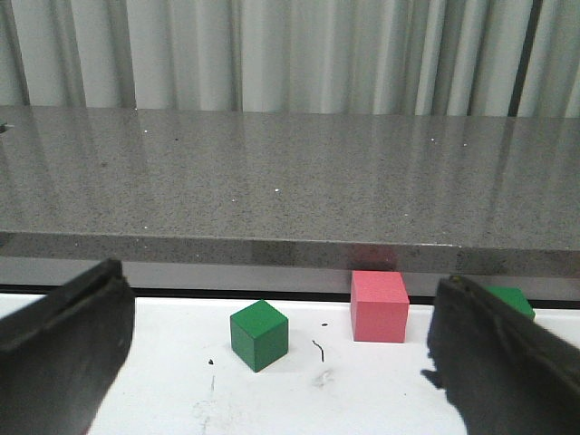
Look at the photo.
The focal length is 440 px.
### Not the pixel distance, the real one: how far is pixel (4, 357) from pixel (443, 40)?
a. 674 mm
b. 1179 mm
b. 1179 mm

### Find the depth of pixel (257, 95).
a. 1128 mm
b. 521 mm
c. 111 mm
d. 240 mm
a. 1128 mm

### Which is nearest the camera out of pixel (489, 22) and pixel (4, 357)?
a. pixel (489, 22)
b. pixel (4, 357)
b. pixel (4, 357)

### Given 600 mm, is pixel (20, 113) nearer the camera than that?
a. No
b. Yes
a. No

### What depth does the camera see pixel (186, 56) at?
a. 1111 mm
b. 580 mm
a. 1111 mm

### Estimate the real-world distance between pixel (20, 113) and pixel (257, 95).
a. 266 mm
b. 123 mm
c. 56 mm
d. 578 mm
d. 578 mm

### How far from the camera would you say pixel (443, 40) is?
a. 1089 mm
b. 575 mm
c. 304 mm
a. 1089 mm

